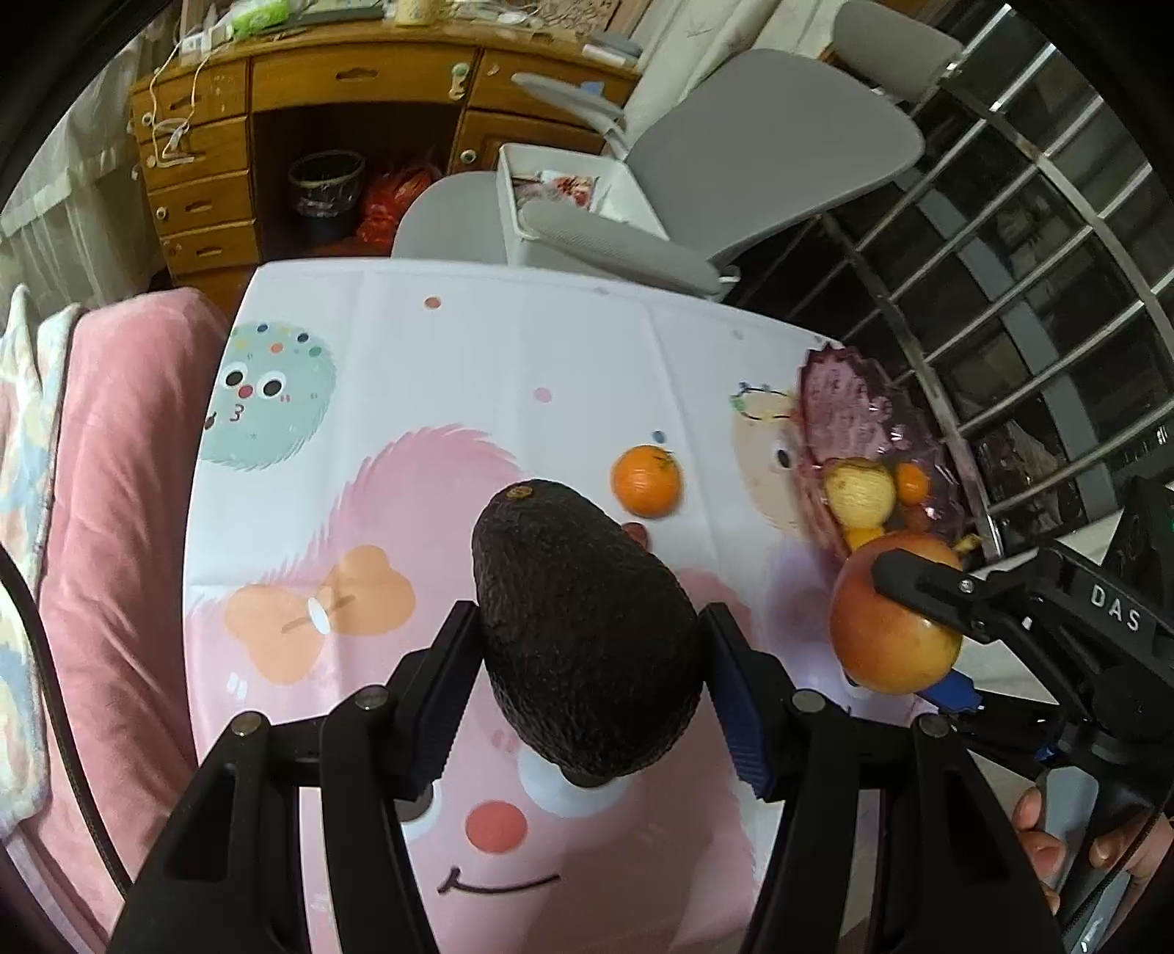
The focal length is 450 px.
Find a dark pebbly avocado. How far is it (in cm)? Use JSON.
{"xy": [593, 643], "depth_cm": 8.3}
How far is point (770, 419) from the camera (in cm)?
38.9
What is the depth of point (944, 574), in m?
0.114
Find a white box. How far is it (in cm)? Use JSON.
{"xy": [617, 200], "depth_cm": 72.9}
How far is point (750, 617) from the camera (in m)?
0.300
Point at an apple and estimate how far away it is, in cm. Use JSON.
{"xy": [894, 650], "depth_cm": 12.5}
